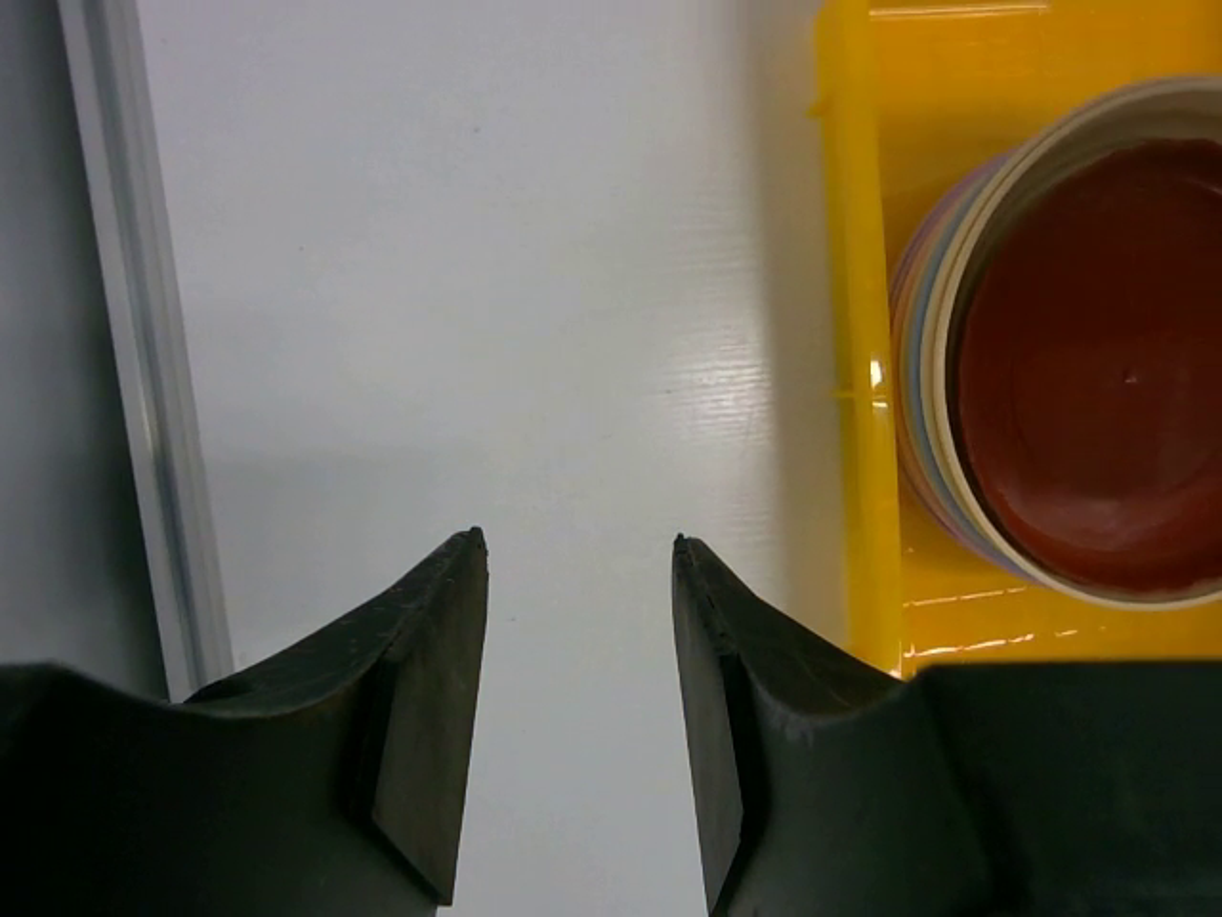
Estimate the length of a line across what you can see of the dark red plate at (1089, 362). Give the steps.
Real span ≈ 16.2 cm
Opposite edges: (1086, 169), (1086, 585)
Span in pixels = 585 − 169 = 416 px
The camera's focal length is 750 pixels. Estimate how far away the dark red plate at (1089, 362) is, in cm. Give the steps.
Distance from the camera = focal length × real span ÷ span in pixels = 750 × 16.2 ÷ 416 = 29.2 cm
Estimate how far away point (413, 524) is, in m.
0.338
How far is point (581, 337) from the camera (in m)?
0.338
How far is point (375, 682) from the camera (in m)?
0.079
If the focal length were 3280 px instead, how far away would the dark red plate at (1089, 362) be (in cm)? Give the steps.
Distance from the camera = focal length × real span ÷ span in pixels = 3280 × 16.2 ÷ 416 = 127.7 cm
